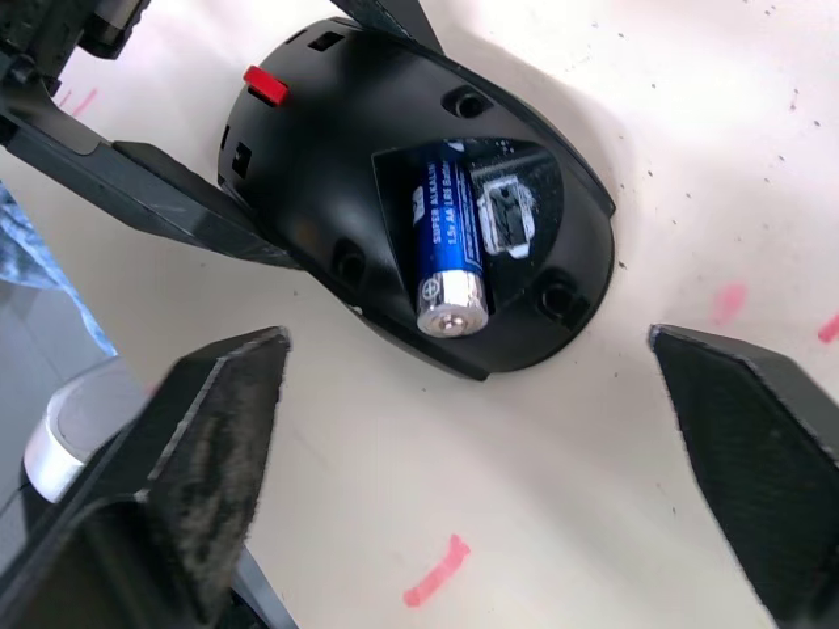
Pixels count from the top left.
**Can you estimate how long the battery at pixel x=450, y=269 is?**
40 mm

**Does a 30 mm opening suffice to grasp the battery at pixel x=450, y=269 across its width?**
yes

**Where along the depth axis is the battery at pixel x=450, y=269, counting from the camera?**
109 mm

